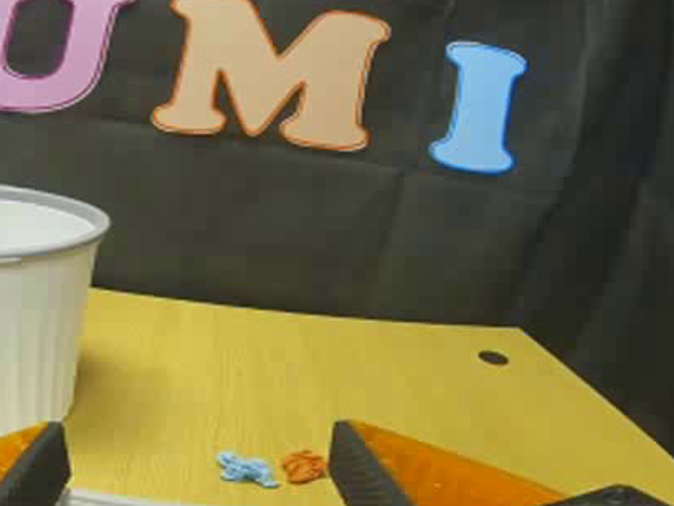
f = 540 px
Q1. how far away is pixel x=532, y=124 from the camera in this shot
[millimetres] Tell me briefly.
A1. The camera is separated from pixel x=532, y=124 by 747 millimetres.

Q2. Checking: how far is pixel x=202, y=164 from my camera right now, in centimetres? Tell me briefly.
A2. The camera sees pixel x=202, y=164 at a depth of 63.5 centimetres.

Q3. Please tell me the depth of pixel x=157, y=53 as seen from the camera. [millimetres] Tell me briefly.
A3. Pixel x=157, y=53 is at a depth of 590 millimetres.

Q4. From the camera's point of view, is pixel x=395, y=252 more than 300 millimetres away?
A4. yes

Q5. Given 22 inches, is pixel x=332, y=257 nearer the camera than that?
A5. no

